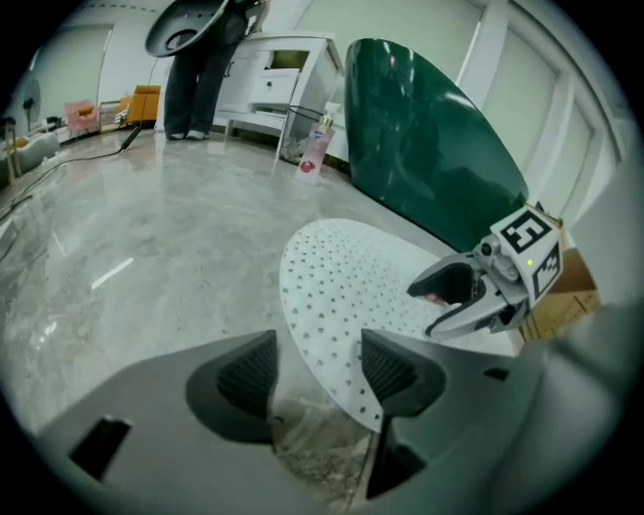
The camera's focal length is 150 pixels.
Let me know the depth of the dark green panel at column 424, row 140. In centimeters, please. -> about 40.8 cm
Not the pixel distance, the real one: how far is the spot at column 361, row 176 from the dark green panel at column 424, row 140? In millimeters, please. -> about 305 mm
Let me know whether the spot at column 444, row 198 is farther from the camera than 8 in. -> yes
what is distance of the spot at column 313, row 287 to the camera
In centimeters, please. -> about 15.1 cm
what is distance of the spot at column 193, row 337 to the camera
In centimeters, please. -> about 8.1 cm
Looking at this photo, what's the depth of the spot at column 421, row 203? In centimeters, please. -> about 56.6 cm
